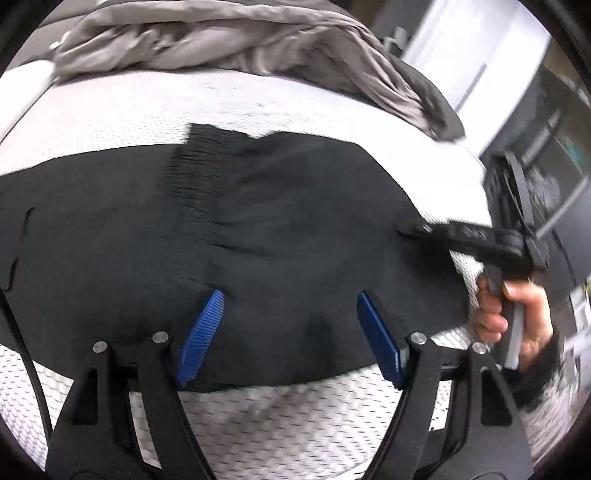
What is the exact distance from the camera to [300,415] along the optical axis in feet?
0.415

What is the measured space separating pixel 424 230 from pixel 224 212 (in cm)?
21.6

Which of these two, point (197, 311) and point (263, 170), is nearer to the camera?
point (197, 311)

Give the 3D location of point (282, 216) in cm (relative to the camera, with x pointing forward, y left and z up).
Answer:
(21.0, 0.9, 1.6)

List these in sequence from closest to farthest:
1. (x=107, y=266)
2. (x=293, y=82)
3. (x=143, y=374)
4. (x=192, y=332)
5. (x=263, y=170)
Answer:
(x=143, y=374), (x=192, y=332), (x=107, y=266), (x=263, y=170), (x=293, y=82)

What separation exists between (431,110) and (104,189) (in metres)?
0.924

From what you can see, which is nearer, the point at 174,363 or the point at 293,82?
the point at 174,363

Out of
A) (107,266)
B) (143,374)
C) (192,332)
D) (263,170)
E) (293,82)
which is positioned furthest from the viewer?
(293,82)

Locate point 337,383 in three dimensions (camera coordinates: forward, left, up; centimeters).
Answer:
(14.9, -3.6, -11.7)

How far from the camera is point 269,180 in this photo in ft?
0.748

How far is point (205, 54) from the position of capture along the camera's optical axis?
41.8 cm

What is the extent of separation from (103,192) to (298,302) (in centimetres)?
20.9

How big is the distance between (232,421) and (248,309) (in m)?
0.084

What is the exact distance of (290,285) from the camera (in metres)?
0.175

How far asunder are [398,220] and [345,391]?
0.203 metres

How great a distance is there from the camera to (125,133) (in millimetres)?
234

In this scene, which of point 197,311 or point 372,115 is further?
point 372,115

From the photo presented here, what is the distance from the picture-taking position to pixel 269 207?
0.210 metres

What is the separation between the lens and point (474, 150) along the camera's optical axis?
1.427 metres

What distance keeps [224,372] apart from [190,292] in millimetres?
60

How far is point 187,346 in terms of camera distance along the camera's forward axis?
0.069 meters

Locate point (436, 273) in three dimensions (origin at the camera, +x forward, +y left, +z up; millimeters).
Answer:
(239, -178, -49)

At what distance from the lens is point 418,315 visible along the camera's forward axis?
20.2 cm
